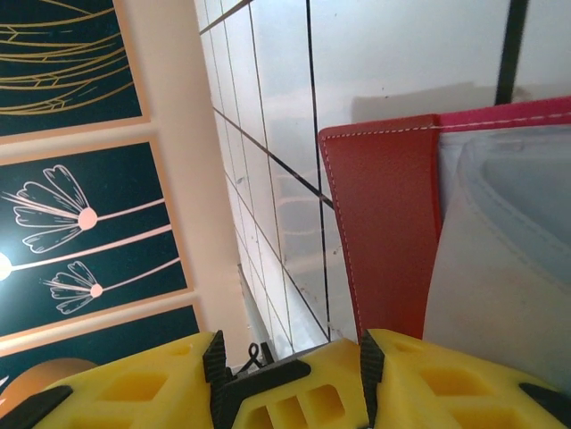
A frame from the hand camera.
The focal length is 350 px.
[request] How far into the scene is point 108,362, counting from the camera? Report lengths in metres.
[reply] The camera is separated from point 108,362 by 0.736 m.
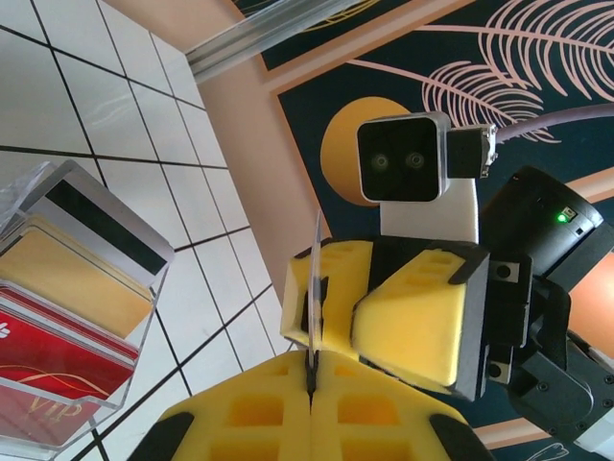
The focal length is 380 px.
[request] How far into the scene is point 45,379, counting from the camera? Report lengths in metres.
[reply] The camera is separated from point 45,379 by 0.184 m.
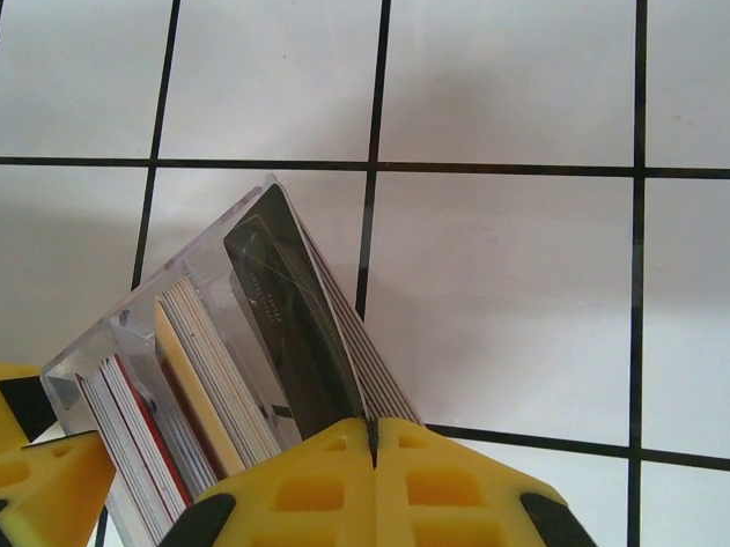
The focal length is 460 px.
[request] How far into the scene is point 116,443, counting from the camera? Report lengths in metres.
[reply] The camera is separated from point 116,443 by 0.130 m.
